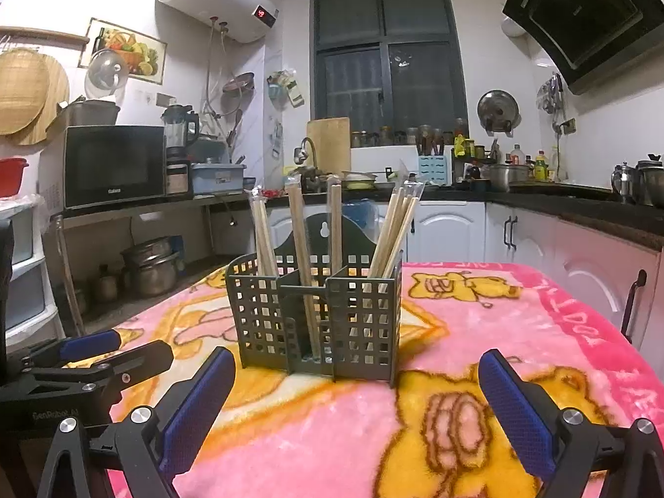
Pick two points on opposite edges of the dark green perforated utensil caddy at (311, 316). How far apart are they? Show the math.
Real size ~ 17.5 cm
Opposite edges: (304, 372), (325, 214)
Apparent size = sqrt((325 - 304)**2 + (372 - 214)**2) = 159 px
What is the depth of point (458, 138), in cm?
179.0
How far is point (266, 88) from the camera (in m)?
1.781
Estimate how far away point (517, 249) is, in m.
0.966
